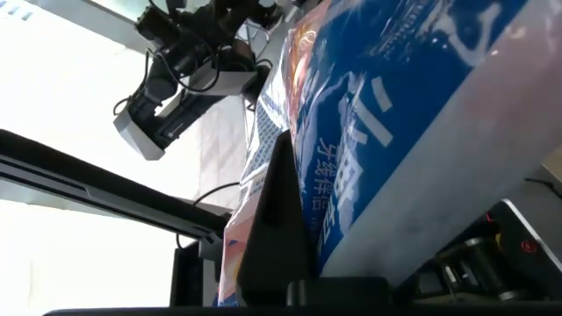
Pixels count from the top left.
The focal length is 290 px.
How far is pixel (278, 192) from me, looking through this camera?
=> ~8.7 cm
Depth to pixel (329, 181), please.
=> ~7.2 cm
Would pixel (327, 167) be more than 20 cm from the camera in this shot?
=> no
Need depth of pixel (356, 178) from the camera.
=> ~5.9 cm
So how far away from us is pixel (260, 274) in this picture?
=> ~7.2 cm
how far away is pixel (267, 289) from the camera in this shot
=> ~7.0 cm
Estimate the camera's range to pixel (297, 219).
=> ~8.1 cm
